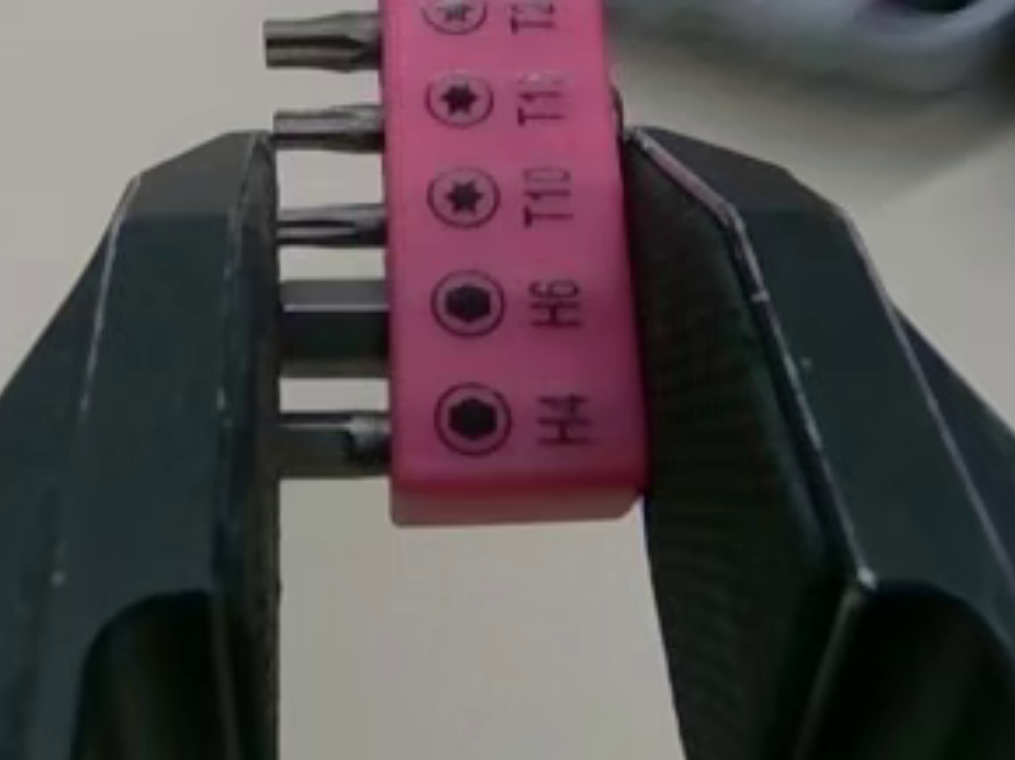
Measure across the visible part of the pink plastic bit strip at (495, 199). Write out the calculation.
Real span ~ 1.5 cm
Edge pixels: (385, 202), (620, 196)
Span in the image = sqrt((620 - 385)**2 + (202 - 196)**2) = 235 px
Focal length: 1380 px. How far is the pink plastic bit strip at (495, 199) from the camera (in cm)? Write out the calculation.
Distance from the camera = focal length * real span / span in the image = 1380 * 1.5 / 235 = 8.8 cm
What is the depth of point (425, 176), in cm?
9.1
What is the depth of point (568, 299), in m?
0.087
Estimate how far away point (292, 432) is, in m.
0.083
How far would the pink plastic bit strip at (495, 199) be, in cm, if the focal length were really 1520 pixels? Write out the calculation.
Distance from the camera = focal length * real span / span in the image = 1520 * 1.5 / 235 = 9.7 cm
